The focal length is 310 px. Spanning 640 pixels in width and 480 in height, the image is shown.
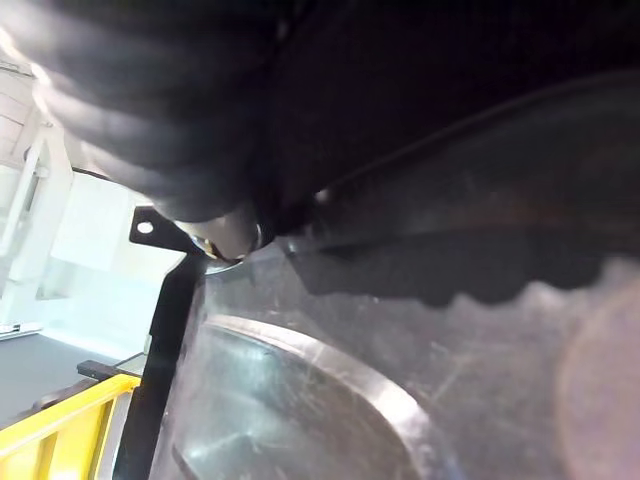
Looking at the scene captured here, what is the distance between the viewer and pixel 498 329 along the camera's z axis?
80mm

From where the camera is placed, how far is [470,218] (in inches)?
2.69

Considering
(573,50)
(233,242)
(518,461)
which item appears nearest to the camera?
(573,50)

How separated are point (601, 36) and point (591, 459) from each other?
0.082 meters

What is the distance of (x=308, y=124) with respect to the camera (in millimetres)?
79

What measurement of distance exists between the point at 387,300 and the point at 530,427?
44mm

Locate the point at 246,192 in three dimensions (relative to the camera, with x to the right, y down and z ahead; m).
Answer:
(-0.016, -0.018, 0.090)

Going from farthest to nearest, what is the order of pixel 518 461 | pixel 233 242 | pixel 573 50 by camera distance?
1. pixel 233 242
2. pixel 518 461
3. pixel 573 50

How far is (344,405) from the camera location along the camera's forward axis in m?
0.095

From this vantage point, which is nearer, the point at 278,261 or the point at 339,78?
the point at 339,78

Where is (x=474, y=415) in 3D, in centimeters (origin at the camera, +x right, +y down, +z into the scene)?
(4.5, 4.2, 8.3)

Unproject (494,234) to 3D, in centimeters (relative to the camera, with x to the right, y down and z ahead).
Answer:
(4.4, -0.5, 7.3)

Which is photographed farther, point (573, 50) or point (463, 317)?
point (463, 317)

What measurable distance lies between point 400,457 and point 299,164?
9.1 centimetres

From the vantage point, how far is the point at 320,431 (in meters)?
0.115

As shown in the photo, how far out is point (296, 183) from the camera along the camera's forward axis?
0.305 ft

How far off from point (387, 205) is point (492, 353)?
4.6cm

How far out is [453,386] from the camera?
0.087 m

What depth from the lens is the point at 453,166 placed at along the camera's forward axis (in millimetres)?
70

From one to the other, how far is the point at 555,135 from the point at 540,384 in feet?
0.181

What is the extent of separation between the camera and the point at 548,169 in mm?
71

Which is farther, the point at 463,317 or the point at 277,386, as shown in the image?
the point at 277,386

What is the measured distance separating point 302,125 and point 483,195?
4.5 cm
